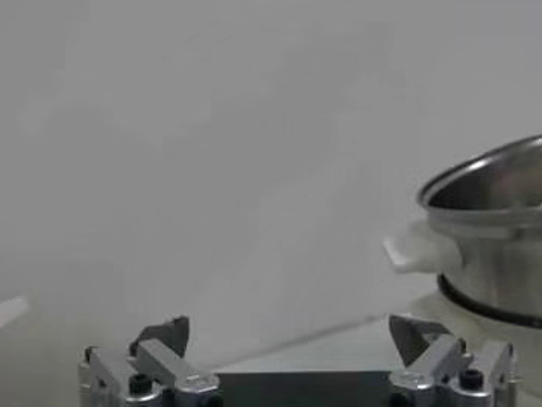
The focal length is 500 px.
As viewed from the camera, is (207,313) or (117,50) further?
(207,313)

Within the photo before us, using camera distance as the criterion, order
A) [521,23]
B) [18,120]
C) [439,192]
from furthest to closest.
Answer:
[18,120] > [521,23] > [439,192]

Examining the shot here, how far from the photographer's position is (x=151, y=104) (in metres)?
0.712

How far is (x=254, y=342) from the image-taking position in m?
0.756

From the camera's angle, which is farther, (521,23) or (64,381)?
(64,381)

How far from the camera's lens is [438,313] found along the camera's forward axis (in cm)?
37.7

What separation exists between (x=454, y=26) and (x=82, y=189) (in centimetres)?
57.3

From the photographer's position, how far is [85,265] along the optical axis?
750 millimetres

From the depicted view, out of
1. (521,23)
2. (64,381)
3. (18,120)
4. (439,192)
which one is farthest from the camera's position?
(64,381)

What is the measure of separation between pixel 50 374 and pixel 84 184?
0.309 m

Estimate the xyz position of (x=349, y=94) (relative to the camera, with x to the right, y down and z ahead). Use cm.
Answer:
(11.0, -15.0, 69.7)

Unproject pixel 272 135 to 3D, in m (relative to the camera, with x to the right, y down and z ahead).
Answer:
(0.002, -0.095, 0.711)

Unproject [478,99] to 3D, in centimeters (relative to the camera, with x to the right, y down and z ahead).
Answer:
(28.6, -14.3, 68.9)

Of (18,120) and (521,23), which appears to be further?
(18,120)

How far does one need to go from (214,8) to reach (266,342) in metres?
0.490

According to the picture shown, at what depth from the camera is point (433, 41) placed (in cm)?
68.2

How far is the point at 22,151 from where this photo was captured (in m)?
0.731

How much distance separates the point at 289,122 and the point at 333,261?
0.696 ft

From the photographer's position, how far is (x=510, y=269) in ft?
0.967

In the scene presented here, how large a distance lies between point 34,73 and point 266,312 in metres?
0.486

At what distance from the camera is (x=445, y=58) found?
68.3 cm

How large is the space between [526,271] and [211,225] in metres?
0.504

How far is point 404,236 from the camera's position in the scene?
39.1 centimetres
